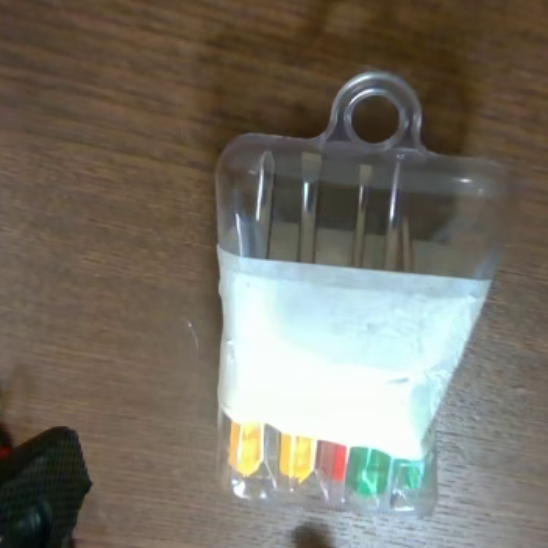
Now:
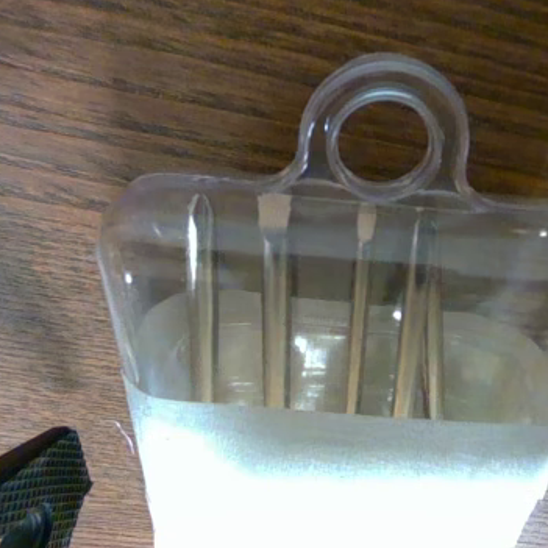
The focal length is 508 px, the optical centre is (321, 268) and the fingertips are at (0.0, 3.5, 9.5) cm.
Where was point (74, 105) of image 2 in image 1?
[190, 101]
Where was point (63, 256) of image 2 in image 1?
[170, 198]
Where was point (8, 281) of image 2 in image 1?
[131, 214]
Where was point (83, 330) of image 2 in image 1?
[175, 251]
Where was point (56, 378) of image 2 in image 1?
[152, 288]
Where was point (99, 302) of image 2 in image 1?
[188, 230]
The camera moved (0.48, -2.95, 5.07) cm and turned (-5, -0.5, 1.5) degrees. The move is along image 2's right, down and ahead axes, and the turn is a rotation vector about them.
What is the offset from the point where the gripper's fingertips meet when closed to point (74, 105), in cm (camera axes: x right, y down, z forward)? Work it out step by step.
Same point in image 1: (190, 101)
Lens distortion: small
Without the rotation = (190, 101) rotated by (5, 0.5, -1.5) degrees = (185, 54)
Parallax in x = 185 - 74 = 111 px
Pixels from centre = 185 - 321 = -136 px
Depth = (focal length × move right - pixels from centre × move ahead) / parallax = (508 × 0.48 - (-136) × 5.07) / 111 = (243.84 - (-689.52)) / 111 = 933.36 / 111 = 8.4 cm
Right of the camera = (x - centre x) × depth / focal length = (74 - 321) × 8.4 / 508 = -4.1 cm
Down from the camera = (y - centre y) × depth / focal length = (105 - 268) × 8.4 / 508 = -2.7 cm
From the fingertips = (right, down, depth) - fingertips = (-4.1, -2.7, 8.4) - (0.0, 3.5, 9.5) = (-4.1, -6.2, -1.1) cm
If I closed now, would that point be between the fingertips? no
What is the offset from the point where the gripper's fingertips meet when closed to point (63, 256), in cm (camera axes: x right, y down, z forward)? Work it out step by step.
Same point in image 1: (170, 198)
Lens distortion: small
Without the rotation = (170, 198) rotated by (5, 0.5, -1.5) degrees = (170, 156)
Parallax in x = 170 - 63 = 107 px
Pixels from centre = 170 - 321 = -151 px
Depth = (focal length × move right - pixels from centre × move ahead) / parallax = (508 × 0.48 - (-151) × 5.07) / 107 = (243.84 - (-765.57)) / 107 = 1009.41 / 107 = 9.4 cm
Right of the camera = (x - centre x) × depth / focal length = (63 - 321) × 9.4 / 508 = -4.8 cm
Down from the camera = (y - centre y) × depth / focal length = (256 - 268) × 9.4 / 508 = -0.2 cm
From the fingertips = (right, down, depth) - fingertips = (-4.8, -0.2, 9.4) - (0.0, 3.5, 9.5) = (-4.8, -3.7, -0.1) cm
If I closed now, would that point be between the fingertips? no
